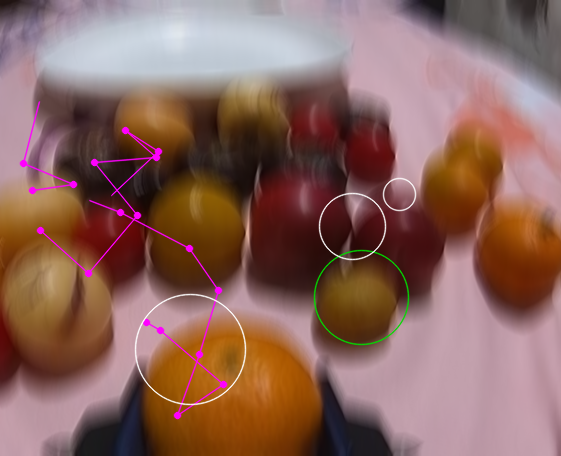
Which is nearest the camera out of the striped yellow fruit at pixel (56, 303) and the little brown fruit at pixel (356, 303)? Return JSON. {"result": "striped yellow fruit"}
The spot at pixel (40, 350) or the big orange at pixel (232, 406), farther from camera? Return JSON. {"result": "spot at pixel (40, 350)"}
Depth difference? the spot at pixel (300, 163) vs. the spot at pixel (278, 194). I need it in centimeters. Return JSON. {"result_cm": 4.2}
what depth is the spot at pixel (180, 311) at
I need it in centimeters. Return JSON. {"result_cm": 14.8}
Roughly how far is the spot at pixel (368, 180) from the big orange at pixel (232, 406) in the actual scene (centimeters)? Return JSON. {"result_cm": 16.2}
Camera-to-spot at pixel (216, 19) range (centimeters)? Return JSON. {"result_cm": 39.8}
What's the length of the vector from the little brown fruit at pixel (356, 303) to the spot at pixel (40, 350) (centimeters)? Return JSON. {"result_cm": 10.6}
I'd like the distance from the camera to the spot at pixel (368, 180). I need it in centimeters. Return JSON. {"result_cm": 21.9}
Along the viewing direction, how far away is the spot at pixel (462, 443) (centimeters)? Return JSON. {"result_cm": 11.3}
